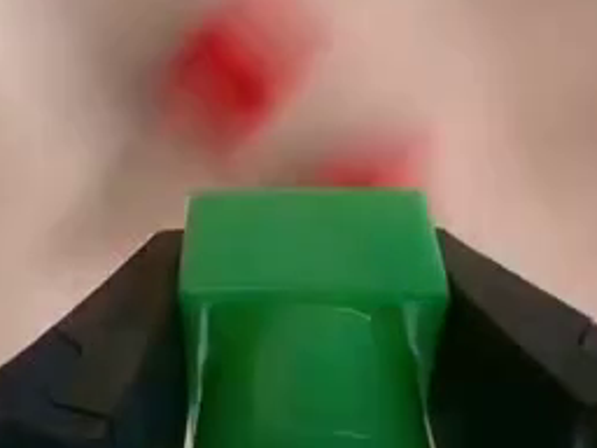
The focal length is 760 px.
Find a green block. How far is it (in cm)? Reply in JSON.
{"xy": [311, 330], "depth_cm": 8.2}
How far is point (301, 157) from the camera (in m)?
0.236
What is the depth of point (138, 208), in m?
0.227
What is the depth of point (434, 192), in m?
0.246
